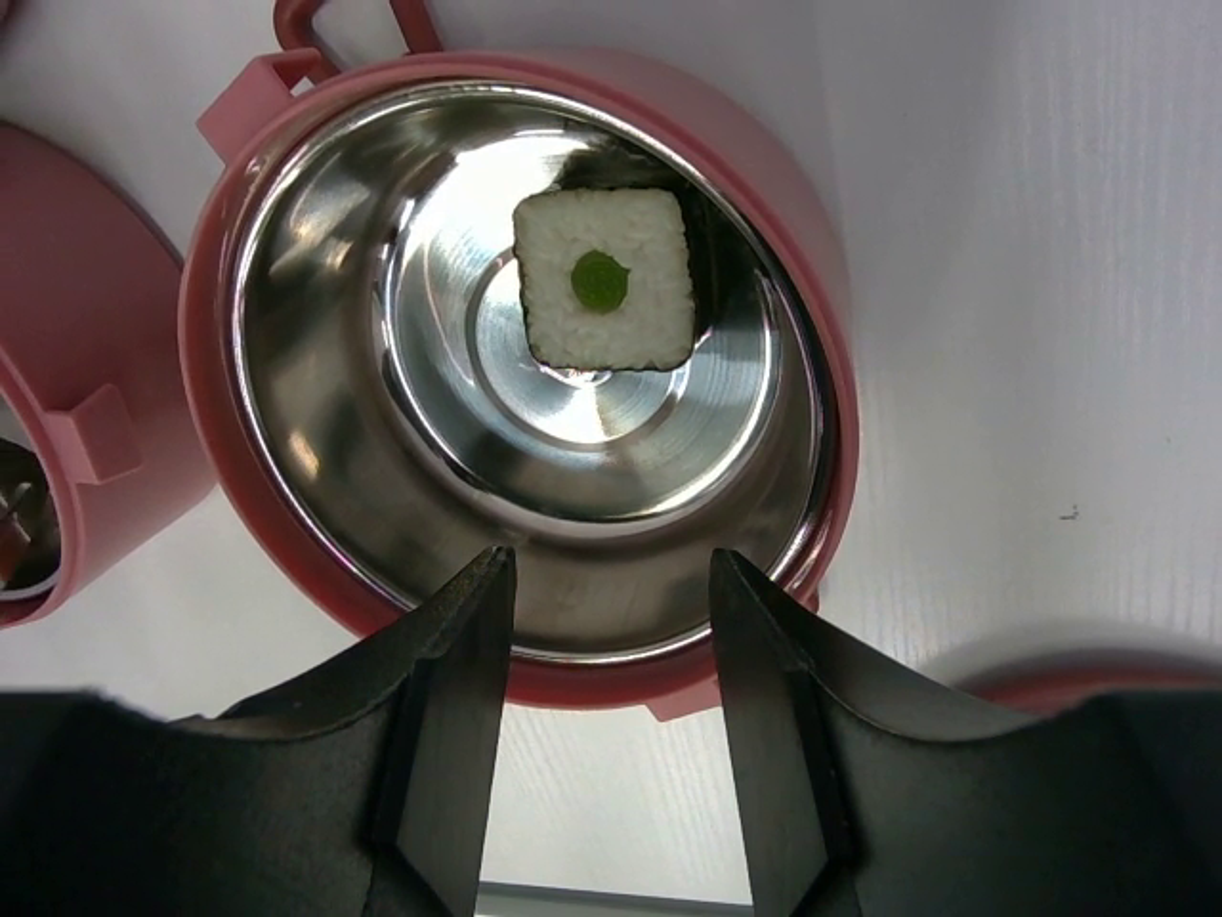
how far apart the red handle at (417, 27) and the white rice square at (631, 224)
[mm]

about 72 millimetres

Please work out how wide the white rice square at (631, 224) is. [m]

about 0.039 metres

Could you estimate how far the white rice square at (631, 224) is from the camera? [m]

about 0.161 metres

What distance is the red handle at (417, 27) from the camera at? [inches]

about 6.8 inches

